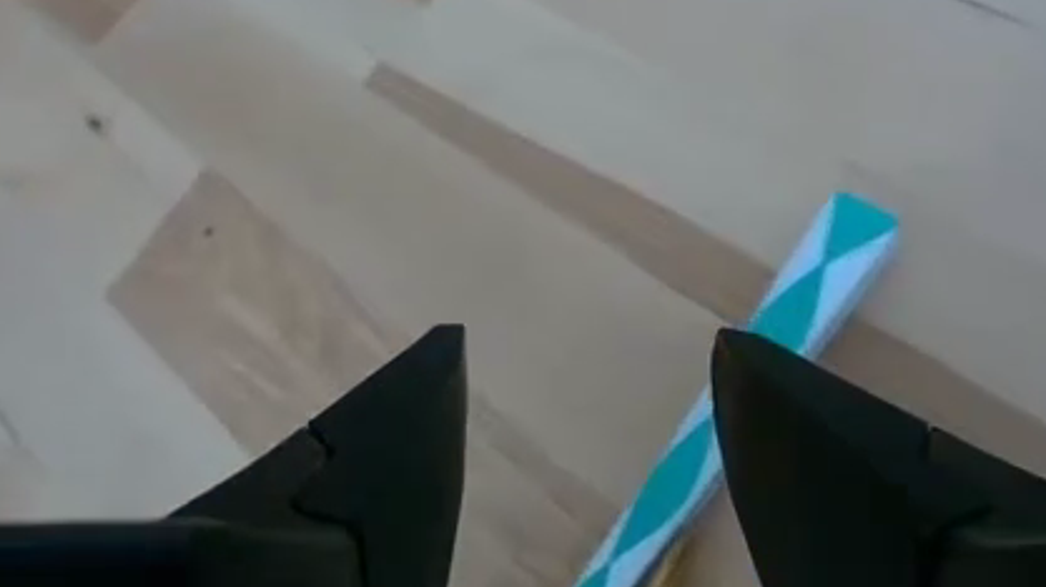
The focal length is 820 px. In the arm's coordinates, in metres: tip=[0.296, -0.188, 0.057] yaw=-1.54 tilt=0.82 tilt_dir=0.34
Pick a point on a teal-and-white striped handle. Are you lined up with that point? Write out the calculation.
Teal-and-white striped handle: pixel (834, 267)
Spot straight below the gripper: (662, 434)
Gap right in the picture ≈ 0.036 m
Gap up in the picture ≈ 0.026 m
Picture right, in the arm's axes = (cos(yaw), sin(yaw)) = (cos(-1.54), sin(-1.54)) = (0.031, -1.000)
Picture up, in the arm's axes = (-sin(yaw), cos(yaw)) = (1.000, 0.031)
Move = gap right × picture right + gap up × picture up = 0.036 × (0.031, -1.000) + 0.026 × (1.000, 0.031) = (0.027, -0.035) m
New position = tip + move = (0.296, -0.188) + (0.027, -0.035) = (0.323, -0.223) m
Distance to move = √(0.027² + (-0.035)²) = 0.044 m
Lined up (within 0.02 m)? 0.044 ≥ 0.02, so no
